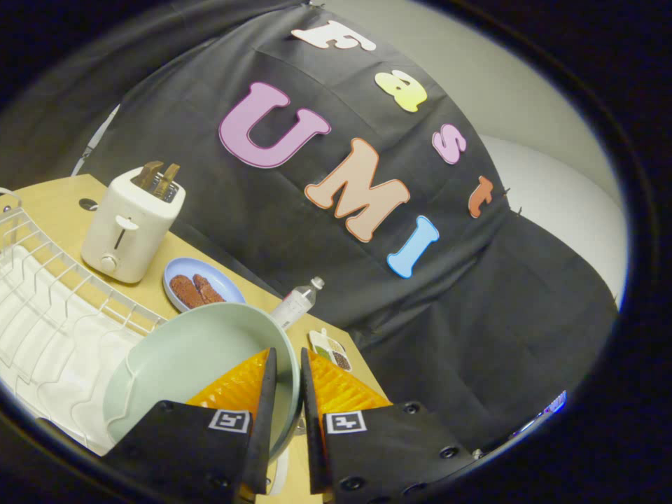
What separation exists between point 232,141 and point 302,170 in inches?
10.04

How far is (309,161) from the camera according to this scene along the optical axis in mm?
707

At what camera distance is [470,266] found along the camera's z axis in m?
1.18

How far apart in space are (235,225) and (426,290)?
0.94 meters

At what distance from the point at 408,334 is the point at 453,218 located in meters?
0.71

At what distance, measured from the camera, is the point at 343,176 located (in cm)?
76.3

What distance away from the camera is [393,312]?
1070mm

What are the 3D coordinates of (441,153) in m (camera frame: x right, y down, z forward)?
(0.501, -0.509, 0.880)

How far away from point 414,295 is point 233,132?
3.596 ft

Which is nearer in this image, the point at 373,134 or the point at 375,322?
the point at 373,134

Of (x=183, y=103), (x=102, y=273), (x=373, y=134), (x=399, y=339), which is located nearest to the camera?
(x=102, y=273)

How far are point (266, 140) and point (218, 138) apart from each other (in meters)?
0.16

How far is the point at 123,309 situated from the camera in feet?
0.76

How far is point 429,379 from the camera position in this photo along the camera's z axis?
88.6 cm

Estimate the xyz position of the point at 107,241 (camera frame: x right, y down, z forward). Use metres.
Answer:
(-0.351, -0.026, 0.224)

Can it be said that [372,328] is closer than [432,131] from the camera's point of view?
No

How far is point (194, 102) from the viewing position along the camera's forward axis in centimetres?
48.7

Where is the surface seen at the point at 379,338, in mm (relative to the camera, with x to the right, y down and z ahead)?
(234, 495, 1079)

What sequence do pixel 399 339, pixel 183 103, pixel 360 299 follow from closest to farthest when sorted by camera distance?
pixel 183 103, pixel 360 299, pixel 399 339

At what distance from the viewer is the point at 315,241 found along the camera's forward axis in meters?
0.81

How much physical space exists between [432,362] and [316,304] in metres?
0.69

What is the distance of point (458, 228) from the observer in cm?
105.6

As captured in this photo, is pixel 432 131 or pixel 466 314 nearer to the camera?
pixel 432 131
